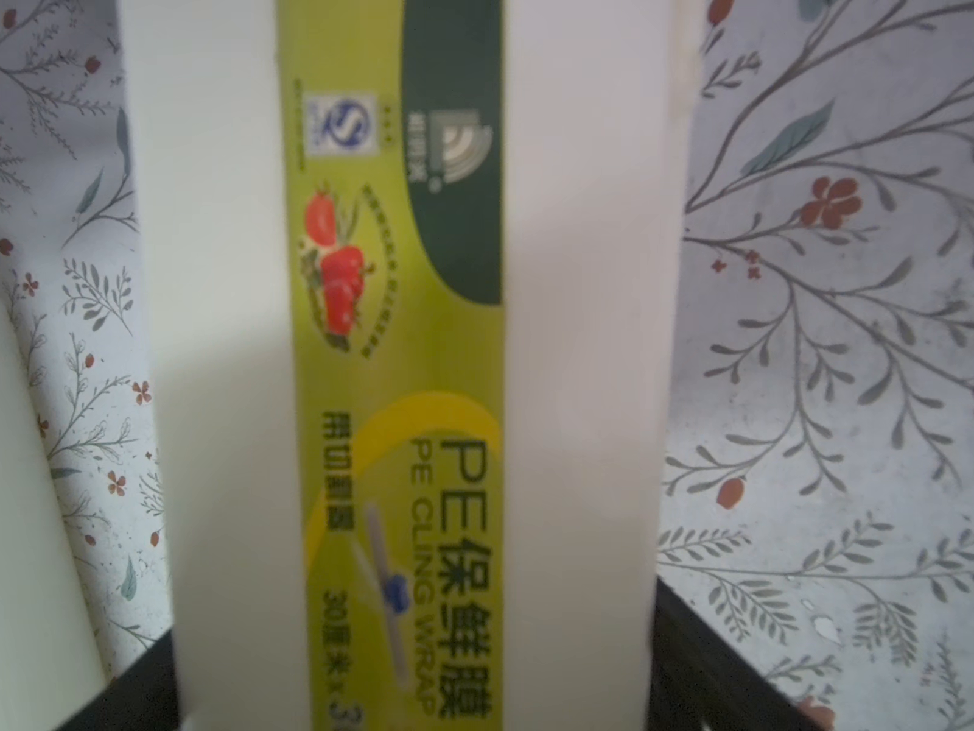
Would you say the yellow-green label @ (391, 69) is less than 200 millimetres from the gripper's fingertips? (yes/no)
yes
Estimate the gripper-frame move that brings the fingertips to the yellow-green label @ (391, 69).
left by 8 millimetres / up by 96 millimetres / forward by 6 millimetres
